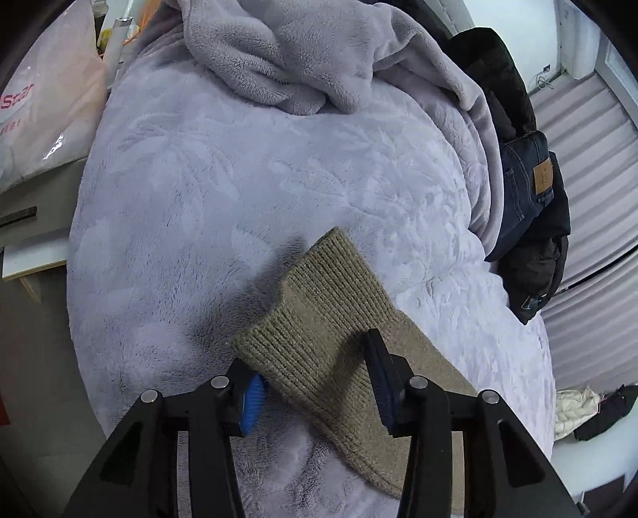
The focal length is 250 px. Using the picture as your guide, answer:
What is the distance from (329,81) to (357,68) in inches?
1.07

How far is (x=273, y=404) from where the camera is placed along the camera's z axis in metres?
0.104

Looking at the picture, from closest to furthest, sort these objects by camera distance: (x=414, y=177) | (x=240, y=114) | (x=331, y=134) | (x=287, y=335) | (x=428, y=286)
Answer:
(x=287, y=335) < (x=240, y=114) < (x=331, y=134) < (x=414, y=177) < (x=428, y=286)

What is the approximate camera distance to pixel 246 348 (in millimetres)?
81

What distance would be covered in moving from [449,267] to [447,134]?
16.8cm

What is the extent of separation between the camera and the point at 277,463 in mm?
90

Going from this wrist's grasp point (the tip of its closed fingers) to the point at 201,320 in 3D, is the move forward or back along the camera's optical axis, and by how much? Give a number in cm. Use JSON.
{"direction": "back", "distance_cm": 2.9}

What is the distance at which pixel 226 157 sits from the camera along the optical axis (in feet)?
0.385

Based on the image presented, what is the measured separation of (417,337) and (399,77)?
0.835ft

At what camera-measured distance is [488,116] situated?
24.0 cm

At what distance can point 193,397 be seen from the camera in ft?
0.209

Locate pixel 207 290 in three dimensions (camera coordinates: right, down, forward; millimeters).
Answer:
(-52, 8, 105)

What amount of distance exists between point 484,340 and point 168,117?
380 millimetres

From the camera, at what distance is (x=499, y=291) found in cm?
45.5

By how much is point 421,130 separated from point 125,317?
0.886ft

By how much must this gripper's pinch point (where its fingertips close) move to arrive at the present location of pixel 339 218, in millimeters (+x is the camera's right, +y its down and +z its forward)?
(11, -65, 6)

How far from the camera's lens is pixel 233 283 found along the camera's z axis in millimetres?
111

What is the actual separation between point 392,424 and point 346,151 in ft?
0.522

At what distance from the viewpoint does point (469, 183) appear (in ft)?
0.984

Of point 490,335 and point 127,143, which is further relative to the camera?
point 490,335

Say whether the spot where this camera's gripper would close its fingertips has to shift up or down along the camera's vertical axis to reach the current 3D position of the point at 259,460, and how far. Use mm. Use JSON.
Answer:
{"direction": "down", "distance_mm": 54}

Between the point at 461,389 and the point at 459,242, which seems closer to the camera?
the point at 461,389

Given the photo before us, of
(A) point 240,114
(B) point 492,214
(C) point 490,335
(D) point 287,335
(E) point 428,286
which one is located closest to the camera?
(D) point 287,335

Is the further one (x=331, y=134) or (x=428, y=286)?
(x=428, y=286)

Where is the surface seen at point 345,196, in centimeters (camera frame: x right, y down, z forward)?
(1.5, -4.6, 14.2)

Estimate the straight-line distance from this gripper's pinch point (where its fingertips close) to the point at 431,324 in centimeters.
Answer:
10.2

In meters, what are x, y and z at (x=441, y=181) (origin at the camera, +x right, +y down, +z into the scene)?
(0.111, -0.083, 0.196)
